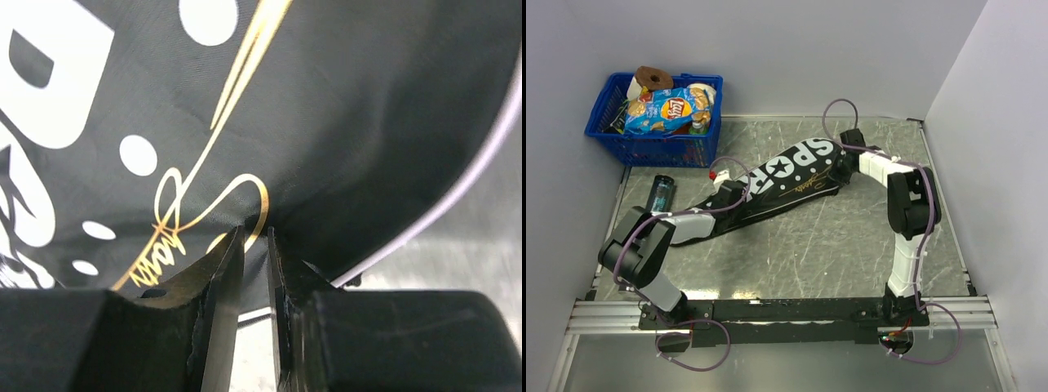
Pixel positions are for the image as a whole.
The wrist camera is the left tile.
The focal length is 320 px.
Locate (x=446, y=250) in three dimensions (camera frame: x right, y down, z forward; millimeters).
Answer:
(75, 23, 133)

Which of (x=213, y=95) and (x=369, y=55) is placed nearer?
(x=369, y=55)

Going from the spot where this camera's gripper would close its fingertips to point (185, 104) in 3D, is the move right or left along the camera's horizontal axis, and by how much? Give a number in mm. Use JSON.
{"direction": "left", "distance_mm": 30}

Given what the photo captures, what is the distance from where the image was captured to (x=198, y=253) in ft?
0.590

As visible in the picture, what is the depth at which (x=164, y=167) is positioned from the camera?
162 mm

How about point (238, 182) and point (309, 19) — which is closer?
point (309, 19)

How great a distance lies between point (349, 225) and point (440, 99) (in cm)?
6.0

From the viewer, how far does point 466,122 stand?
4.06 inches

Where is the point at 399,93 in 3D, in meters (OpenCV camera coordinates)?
(0.043, -0.033, 0.105)

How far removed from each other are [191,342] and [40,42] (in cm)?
16.5

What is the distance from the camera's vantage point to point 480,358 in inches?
1.16

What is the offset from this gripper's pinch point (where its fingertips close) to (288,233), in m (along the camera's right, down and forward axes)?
(0.015, 0.000, 0.000)

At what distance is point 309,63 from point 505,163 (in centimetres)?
7.5

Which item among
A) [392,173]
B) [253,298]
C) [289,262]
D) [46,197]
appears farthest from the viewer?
[46,197]

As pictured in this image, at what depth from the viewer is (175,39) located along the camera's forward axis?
0.411 ft

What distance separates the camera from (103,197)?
0.621ft

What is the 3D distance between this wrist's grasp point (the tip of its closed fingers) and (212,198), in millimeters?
28

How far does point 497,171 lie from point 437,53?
0.047 metres

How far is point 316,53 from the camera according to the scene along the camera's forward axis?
109mm

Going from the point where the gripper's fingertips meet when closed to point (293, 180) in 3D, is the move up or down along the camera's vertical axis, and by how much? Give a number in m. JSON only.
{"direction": "up", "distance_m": 0.024}

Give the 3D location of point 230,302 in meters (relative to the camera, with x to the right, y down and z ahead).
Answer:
(-0.012, 0.034, 0.101)

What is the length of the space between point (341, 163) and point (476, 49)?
54 millimetres

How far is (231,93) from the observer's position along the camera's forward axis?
127 mm

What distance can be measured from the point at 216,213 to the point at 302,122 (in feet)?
0.215

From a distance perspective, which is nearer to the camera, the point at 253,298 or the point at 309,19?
the point at 309,19

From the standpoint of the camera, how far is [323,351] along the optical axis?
0.099 ft

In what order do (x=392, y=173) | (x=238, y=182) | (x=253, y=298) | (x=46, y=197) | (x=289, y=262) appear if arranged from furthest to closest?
(x=46, y=197)
(x=253, y=298)
(x=238, y=182)
(x=392, y=173)
(x=289, y=262)
